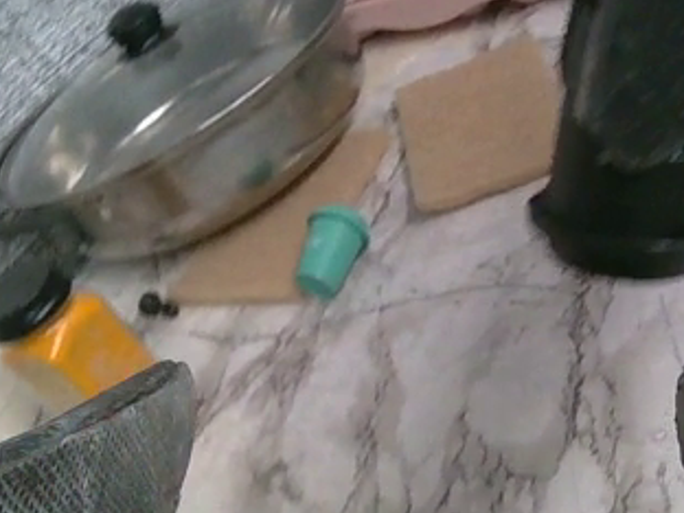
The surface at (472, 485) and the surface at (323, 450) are 79 millimeters apart.
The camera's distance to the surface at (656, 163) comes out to 138 millimeters.
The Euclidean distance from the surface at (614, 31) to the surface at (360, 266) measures 357 millimeters.
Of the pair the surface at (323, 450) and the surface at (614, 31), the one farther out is the surface at (323, 450).
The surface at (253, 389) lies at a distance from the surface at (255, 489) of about 64 millimeters.
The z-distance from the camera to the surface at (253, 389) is 443 millimeters.
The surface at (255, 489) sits 392 millimeters from the camera.
